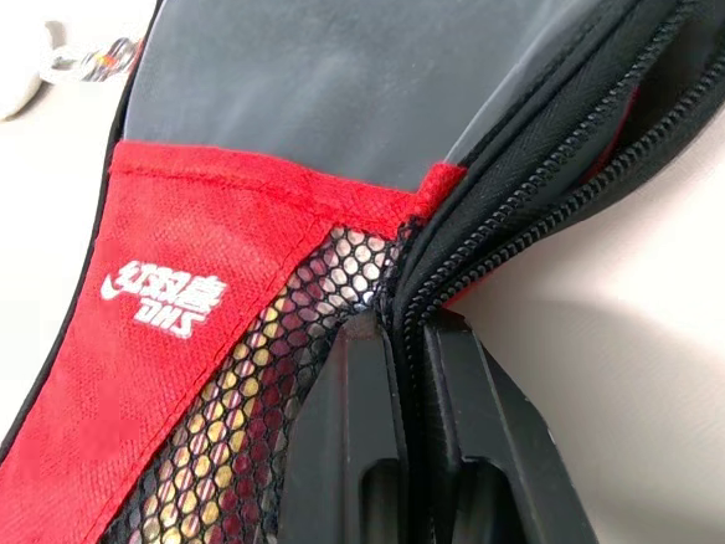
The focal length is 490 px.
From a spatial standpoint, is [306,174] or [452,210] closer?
[452,210]

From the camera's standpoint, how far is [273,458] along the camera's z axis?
9.0cm

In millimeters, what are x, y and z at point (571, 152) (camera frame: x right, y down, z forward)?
(33, -19, 79)

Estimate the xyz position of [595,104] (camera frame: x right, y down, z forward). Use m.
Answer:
(0.037, -0.027, 0.079)

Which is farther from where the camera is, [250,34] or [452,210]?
[250,34]

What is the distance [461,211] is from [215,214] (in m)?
0.066

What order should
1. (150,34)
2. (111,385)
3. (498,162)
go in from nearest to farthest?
1. (498,162)
2. (111,385)
3. (150,34)

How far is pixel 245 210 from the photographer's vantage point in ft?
0.385

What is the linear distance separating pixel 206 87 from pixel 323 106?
4.2 centimetres

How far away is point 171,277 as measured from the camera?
0.383ft

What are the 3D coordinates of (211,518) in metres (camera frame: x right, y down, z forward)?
(-0.028, 0.046, 0.090)

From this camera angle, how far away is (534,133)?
0.258 feet

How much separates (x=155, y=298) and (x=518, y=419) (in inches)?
3.46

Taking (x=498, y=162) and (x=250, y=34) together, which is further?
(x=250, y=34)

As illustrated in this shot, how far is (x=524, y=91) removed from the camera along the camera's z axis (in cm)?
8.4

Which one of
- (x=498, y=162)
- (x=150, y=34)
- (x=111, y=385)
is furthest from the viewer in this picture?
(x=150, y=34)

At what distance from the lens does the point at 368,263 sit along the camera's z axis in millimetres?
96

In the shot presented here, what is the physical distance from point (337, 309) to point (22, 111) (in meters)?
0.255

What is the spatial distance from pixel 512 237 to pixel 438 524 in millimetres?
45

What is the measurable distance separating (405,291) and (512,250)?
0.061ft

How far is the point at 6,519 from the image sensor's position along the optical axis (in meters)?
0.108

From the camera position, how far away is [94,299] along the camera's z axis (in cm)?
12.7

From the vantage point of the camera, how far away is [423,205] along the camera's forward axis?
0.088m
